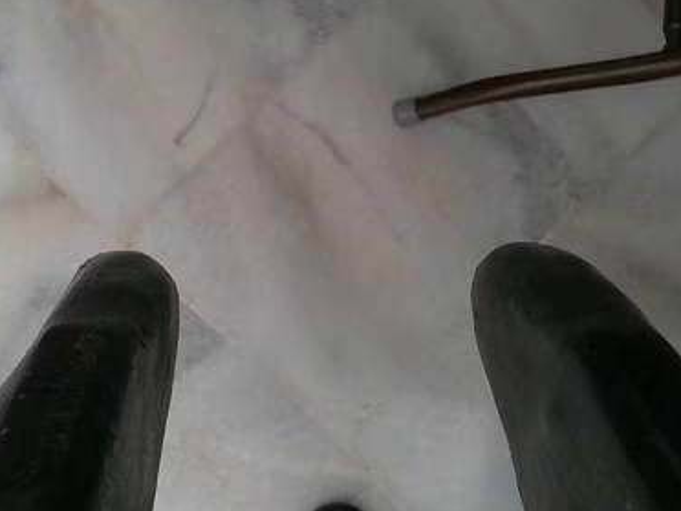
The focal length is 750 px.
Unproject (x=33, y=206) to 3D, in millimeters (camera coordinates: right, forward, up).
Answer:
(-294, 697, 47)

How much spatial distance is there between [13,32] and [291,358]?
437 mm

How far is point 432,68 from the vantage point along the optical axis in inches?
29.58

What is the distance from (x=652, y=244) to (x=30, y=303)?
0.584m

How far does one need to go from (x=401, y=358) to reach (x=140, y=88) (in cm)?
36.5

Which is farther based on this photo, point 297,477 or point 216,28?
point 216,28

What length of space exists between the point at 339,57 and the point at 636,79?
278mm

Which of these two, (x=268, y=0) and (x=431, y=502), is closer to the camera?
(x=431, y=502)

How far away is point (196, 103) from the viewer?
0.730m

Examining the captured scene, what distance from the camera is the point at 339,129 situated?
0.731 m

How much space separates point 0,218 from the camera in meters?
0.693

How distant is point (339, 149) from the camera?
2.382 feet

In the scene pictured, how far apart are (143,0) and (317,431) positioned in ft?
1.520

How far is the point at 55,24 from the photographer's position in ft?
2.436

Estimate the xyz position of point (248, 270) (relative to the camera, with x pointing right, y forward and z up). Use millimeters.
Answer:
(-86, 694, -15)

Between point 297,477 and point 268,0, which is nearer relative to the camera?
point 297,477

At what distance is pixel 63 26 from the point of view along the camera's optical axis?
742 millimetres

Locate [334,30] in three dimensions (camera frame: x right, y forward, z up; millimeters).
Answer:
(-7, 756, 226)

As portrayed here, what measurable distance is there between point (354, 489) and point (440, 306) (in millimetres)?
180

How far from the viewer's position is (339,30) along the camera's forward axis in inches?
29.78

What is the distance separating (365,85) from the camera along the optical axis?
0.743m
